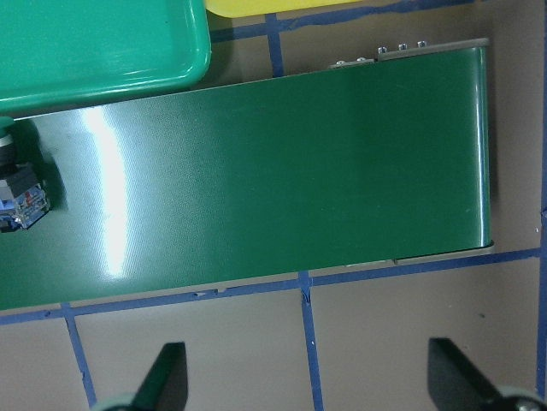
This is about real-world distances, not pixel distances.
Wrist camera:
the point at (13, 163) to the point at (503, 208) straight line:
420 millimetres
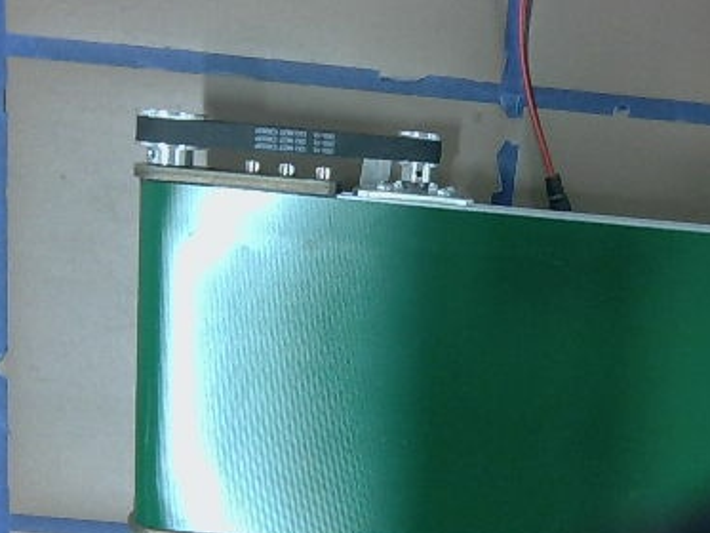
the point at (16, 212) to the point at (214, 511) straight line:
176 millimetres
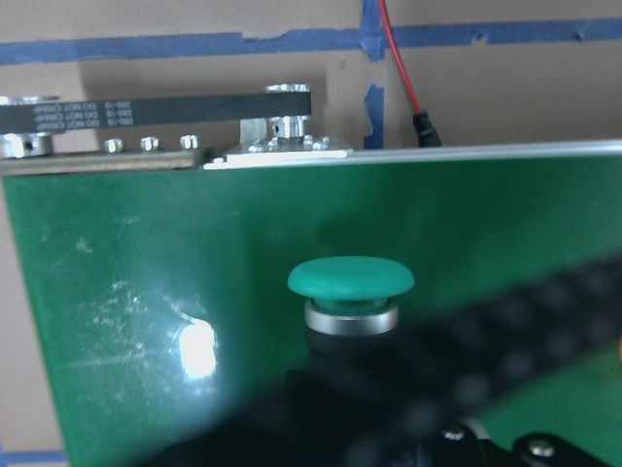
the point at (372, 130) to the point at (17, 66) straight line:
179 millimetres
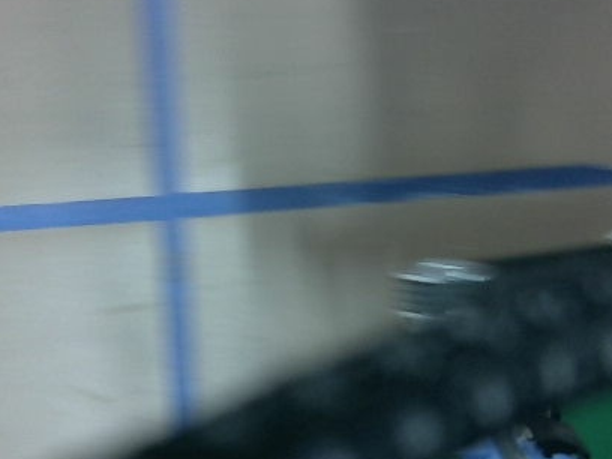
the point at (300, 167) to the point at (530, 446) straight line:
162 millimetres
